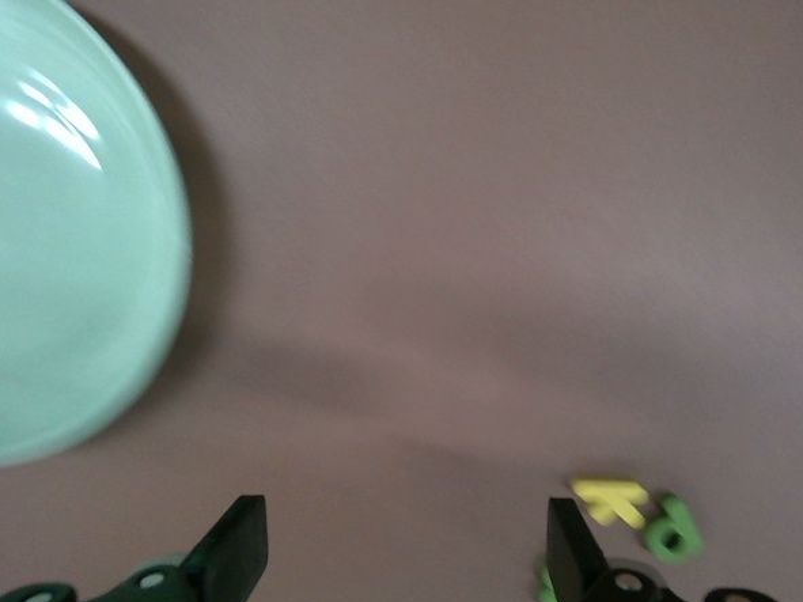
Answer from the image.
how far forward must the claw go to be level with the pale green plate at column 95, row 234
[millimetres] Number only.
=> 67
I'm trying to aim at the pale green plate — tell me the sideways and up/down shift. [millimetres]
=> left by 136, up by 98
